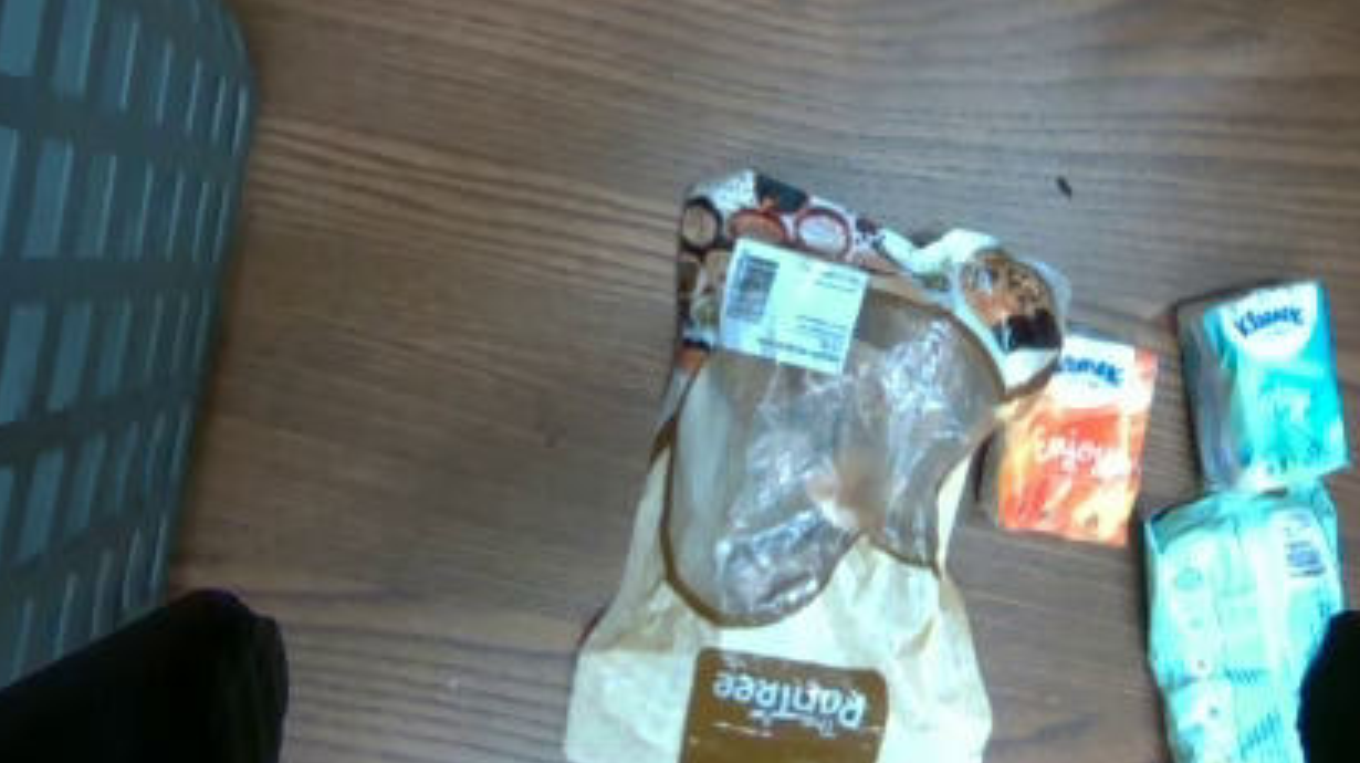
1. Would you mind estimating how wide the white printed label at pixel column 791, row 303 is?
Approx. 5 centimetres.
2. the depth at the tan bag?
Approx. 37 centimetres.
